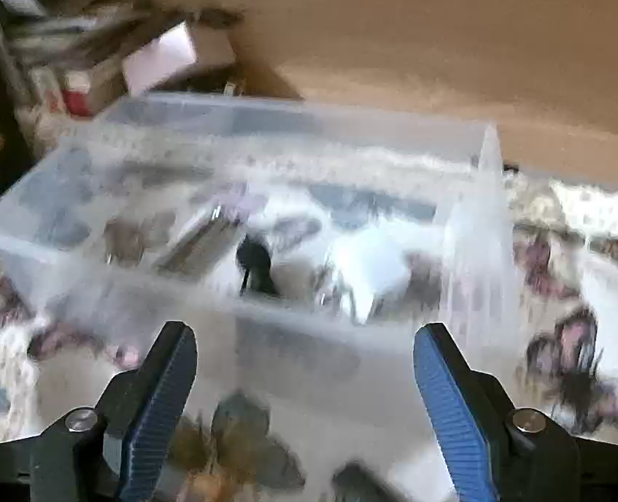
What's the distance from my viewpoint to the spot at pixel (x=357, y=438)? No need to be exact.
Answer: 8 inches.
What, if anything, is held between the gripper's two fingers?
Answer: The gripper's fingers are open, and nothing appears to be held between them.
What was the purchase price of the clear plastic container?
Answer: The photo cannot show that.
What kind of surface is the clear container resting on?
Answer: It is resting on a light-coloured covering with a floral or butterfly-like pattern.
